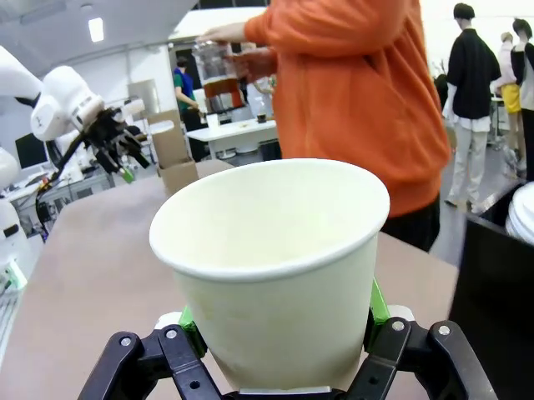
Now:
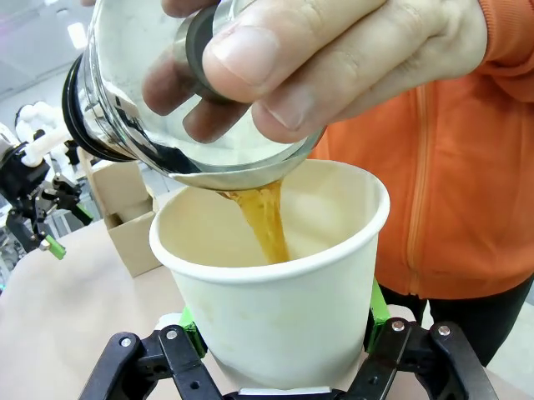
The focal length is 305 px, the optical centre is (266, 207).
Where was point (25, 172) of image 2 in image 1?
[113, 125]
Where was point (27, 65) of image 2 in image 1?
[45, 53]
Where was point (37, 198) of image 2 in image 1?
[116, 143]
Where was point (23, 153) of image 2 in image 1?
[118, 111]
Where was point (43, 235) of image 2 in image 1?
[121, 165]
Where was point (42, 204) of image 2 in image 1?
[119, 147]
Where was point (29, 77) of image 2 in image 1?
[45, 66]
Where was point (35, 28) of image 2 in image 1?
[59, 20]
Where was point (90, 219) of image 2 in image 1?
[148, 164]
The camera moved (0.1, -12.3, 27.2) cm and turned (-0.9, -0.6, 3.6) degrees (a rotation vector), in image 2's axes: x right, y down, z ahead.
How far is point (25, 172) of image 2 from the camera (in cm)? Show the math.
Match in image 1: (113, 125)
Lens distortion: too large to triangulate
Depth ≈ 33.0 cm
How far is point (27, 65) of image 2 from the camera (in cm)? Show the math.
Match in image 1: (45, 53)
Lens distortion: too large to triangulate
Depth ≈ 336.1 cm
